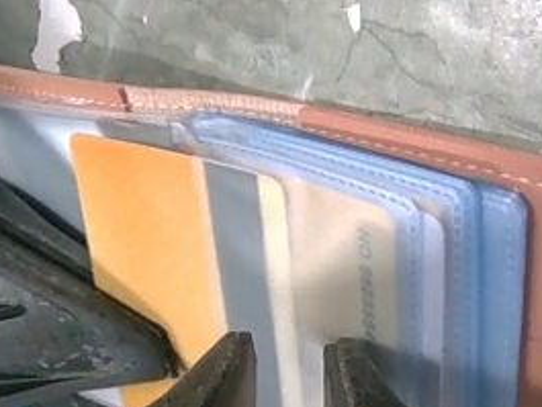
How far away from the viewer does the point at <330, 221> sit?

14 centimeters.

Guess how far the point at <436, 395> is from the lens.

14 centimeters.

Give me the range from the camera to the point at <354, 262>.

14 centimeters.

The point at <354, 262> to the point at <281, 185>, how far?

2 centimeters.

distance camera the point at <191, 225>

16 centimeters.

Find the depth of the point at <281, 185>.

14 centimeters.

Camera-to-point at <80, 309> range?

18 centimeters.

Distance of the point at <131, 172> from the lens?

17 centimeters.

